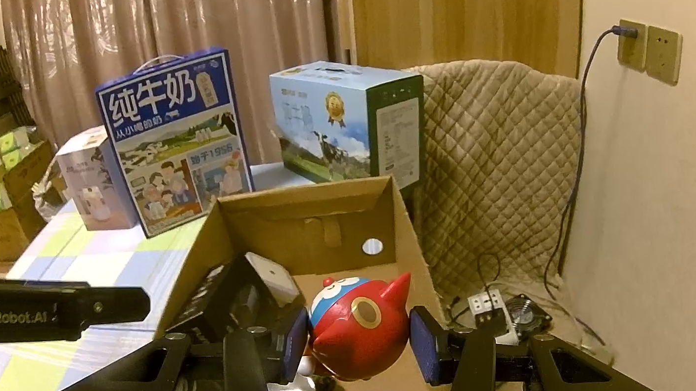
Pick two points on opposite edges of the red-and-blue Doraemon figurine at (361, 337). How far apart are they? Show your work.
Real size ≈ 3.9 cm
Edges: (358, 277), (364, 379)
Apparent size = √((364 - 358)² + (379 - 277)²) = 102 px
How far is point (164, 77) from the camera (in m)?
0.487
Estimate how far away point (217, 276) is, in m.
0.322
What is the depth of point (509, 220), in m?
0.800
